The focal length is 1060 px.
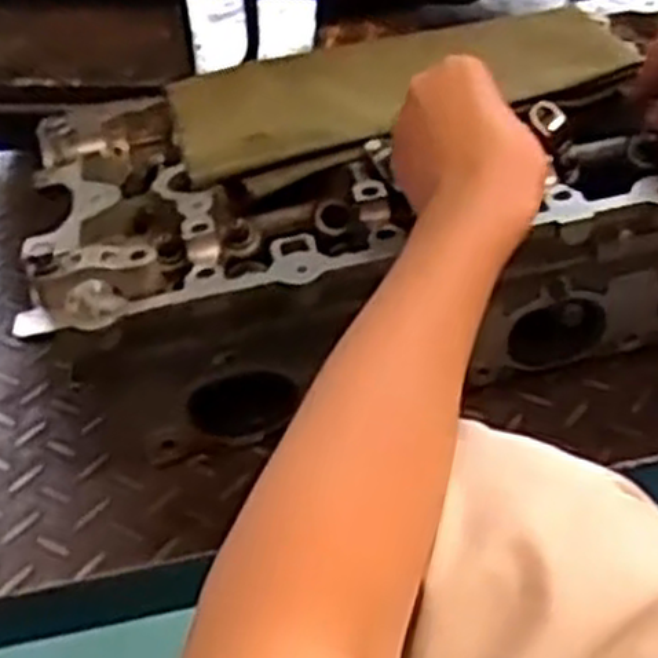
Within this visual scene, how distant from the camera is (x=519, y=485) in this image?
0.359m

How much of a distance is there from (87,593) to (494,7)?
725 mm

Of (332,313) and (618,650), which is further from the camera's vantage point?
(332,313)

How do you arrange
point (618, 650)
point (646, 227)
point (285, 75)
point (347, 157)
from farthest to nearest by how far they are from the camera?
point (285, 75) > point (347, 157) > point (646, 227) > point (618, 650)

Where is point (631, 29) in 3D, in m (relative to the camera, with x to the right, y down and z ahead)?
(0.204, -0.202, 0.705)

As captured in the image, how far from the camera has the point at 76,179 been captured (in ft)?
2.029

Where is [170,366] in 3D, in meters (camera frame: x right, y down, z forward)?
(-0.083, 0.020, 0.563)

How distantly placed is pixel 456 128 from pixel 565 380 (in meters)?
0.199

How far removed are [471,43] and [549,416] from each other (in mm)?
251

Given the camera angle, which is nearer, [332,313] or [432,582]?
[432,582]

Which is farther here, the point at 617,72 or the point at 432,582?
the point at 617,72

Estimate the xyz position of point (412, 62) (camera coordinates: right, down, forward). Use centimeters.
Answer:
(5.3, -16.9, 67.1)

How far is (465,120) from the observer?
479 mm

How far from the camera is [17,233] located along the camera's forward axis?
844 mm

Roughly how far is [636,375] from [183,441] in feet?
0.868

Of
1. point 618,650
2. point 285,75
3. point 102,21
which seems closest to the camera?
point 618,650

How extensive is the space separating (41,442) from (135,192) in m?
0.160

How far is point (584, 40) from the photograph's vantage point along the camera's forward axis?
0.646 m

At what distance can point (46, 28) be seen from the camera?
0.866m

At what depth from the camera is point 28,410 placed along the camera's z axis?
67.2cm

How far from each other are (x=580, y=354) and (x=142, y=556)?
0.271m

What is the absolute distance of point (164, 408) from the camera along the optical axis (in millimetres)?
587

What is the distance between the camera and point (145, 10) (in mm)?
925
